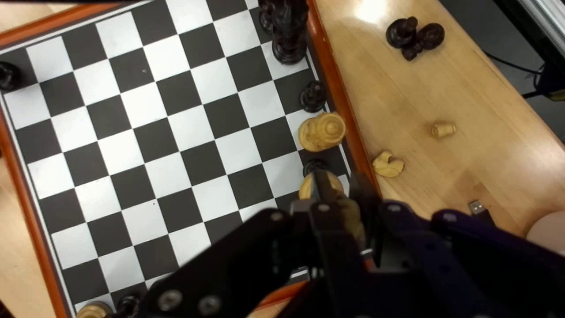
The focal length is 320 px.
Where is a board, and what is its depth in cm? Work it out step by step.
Location: (194, 128)
Edges: (18, 188), (331, 81)
Span in the image = sqrt((331 - 18)^2 + (188 - 81)^2) = 331 px
Actual span ≈ 35.2 cm
Distance = focal length * actual span / span in the image = 320 * 35.2 / 331 = 34.0 cm
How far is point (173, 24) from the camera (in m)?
0.342
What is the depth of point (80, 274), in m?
0.346
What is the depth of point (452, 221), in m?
0.115
